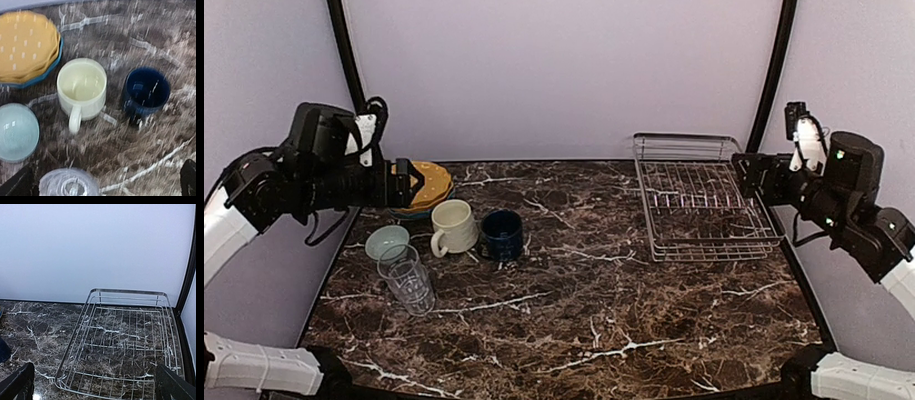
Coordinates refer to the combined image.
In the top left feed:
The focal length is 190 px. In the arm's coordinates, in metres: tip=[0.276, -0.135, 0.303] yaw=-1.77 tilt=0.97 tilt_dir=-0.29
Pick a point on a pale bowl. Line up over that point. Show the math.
Pale bowl: at (12, 130)
Spot straight below the gripper: (91, 176)
Offset right in the picture ≈ -0.163 m
Offset up in the picture ≈ 0.076 m
Picture right, in the arm's axes = (cos(yaw), sin(yaw)) = (cos(-1.77), sin(-1.77)) = (-0.198, -0.980)
Picture up, in the arm's axes = (-sin(yaw), cos(yaw)) = (0.980, -0.198)
Move = offset right · picture right + offset up · picture up = -0.163 · (-0.198, -0.980) + 0.076 · (0.980, -0.198) = (0.107, 0.145) m
Goal = tip + move = (0.276, -0.135) + (0.107, 0.145) = (0.383, 0.010) m
Distance to move = √(0.107² + 0.145²) = 0.180 m
Already lined up (within 0.02 m)? 0.180 ≥ 0.02, so no
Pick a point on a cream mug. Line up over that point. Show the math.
Cream mug: at (81, 86)
Spot straight below the gripper: (91, 176)
Offset right in the picture ≈ -0.024 m
Offset up in the picture ≈ 0.156 m
Picture right, in the arm's axes = (cos(yaw), sin(yaw)) = (cos(-1.77), sin(-1.77)) = (-0.198, -0.980)
Picture up, in the arm's axes = (-sin(yaw), cos(yaw)) = (0.980, -0.198)
Move = offset right · picture right + offset up · picture up = -0.024 · (-0.198, -0.980) + 0.156 · (0.980, -0.198) = (0.158, -0.007) m
Goal = tip + move = (0.276, -0.135) + (0.158, -0.007) = (0.434, -0.142) m
Distance to move = √(0.158² + (-0.007)²) = 0.158 m
Already lined up (within 0.02 m)? 0.158 ≥ 0.02, so no
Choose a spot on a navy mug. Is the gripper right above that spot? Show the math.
Navy mug: at (146, 92)
Spot straight below the gripper: (91, 176)
Offset right in the picture ≈ 0.116 m
Offset up in the picture ≈ 0.177 m
Picture right, in the arm's axes = (cos(yaw), sin(yaw)) = (cos(-1.77), sin(-1.77)) = (-0.198, -0.980)
Picture up, in the arm's axes = (-sin(yaw), cos(yaw)) = (0.980, -0.198)
Move = offset right · picture right + offset up · picture up = 0.116 · (-0.198, -0.980) + 0.177 · (0.980, -0.198) = (0.150, -0.149) m
Goal = tip + move = (0.276, -0.135) + (0.150, -0.149) = (0.426, -0.284) m
Distance to move = √(0.150² + (-0.149)²) = 0.211 m
Lined up (within 0.02 m)? 0.211 ≥ 0.02, so no
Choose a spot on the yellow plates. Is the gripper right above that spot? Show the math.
Yellow plates: at (17, 45)
Spot straight below the gripper: (91, 176)
Offset right in the picture ≈ -0.177 m
Offset up in the picture ≈ 0.253 m
Picture right, in the arm's axes = (cos(yaw), sin(yaw)) = (cos(-1.77), sin(-1.77)) = (-0.198, -0.980)
Picture up, in the arm's axes = (-sin(yaw), cos(yaw)) = (0.980, -0.198)
Move = offset right · picture right + offset up · picture up = -0.177 · (-0.198, -0.980) + 0.253 · (0.980, -0.198) = (0.283, 0.123) m
Goal = tip + move = (0.276, -0.135) + (0.283, 0.123) = (0.559, -0.012) m
Distance to move = √(0.283² + 0.123²) = 0.309 m
Lined up (within 0.02 m)? 0.309 ≥ 0.02, so no
